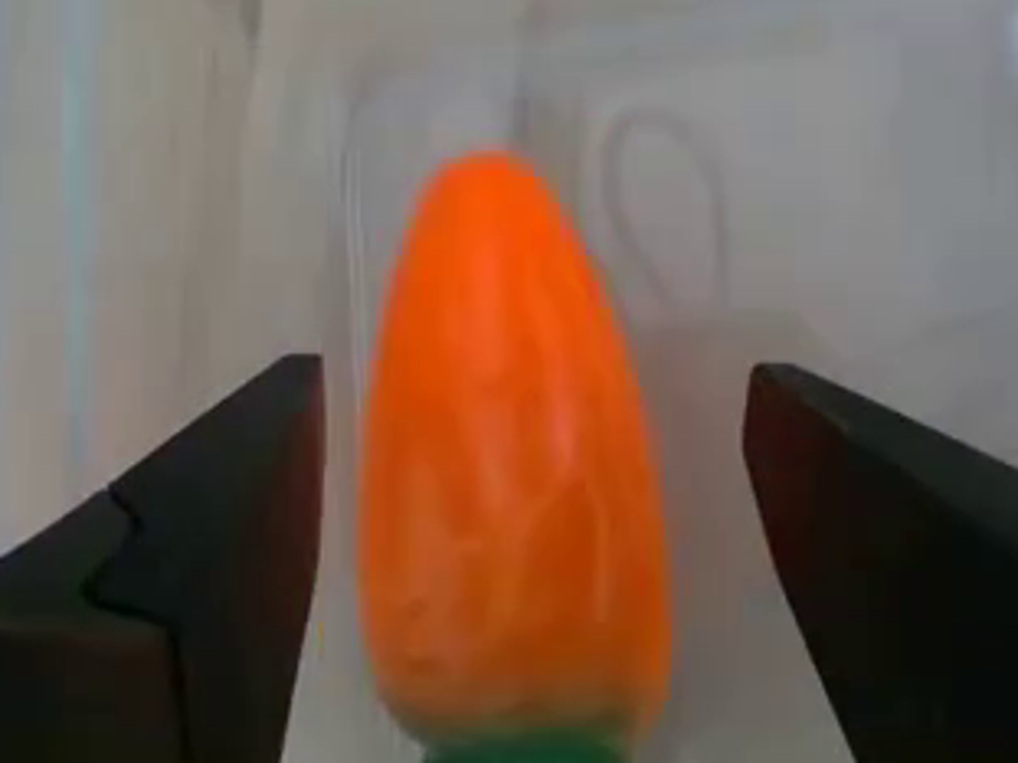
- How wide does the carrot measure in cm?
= 3.3
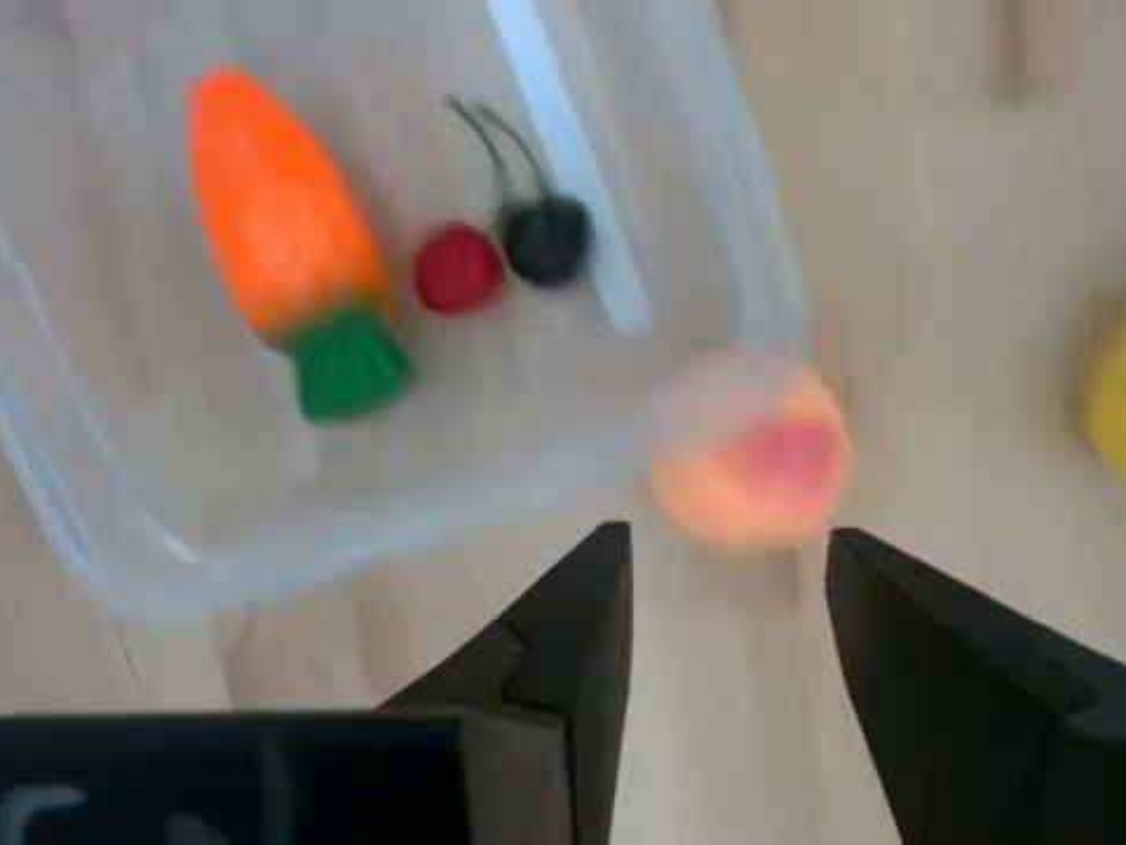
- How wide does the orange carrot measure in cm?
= 3.6
